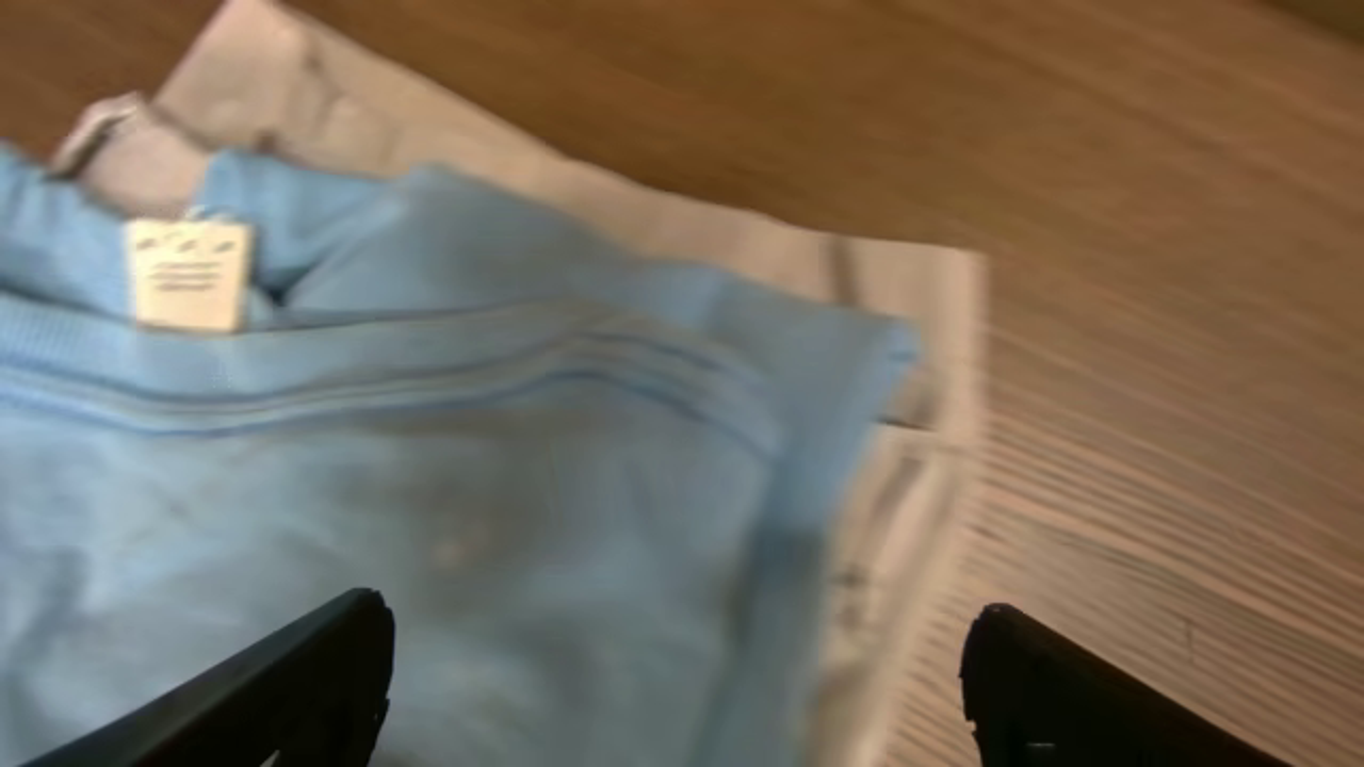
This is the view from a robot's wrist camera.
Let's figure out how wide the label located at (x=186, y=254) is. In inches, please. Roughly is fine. 1 in
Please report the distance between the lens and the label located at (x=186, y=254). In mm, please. 150 mm
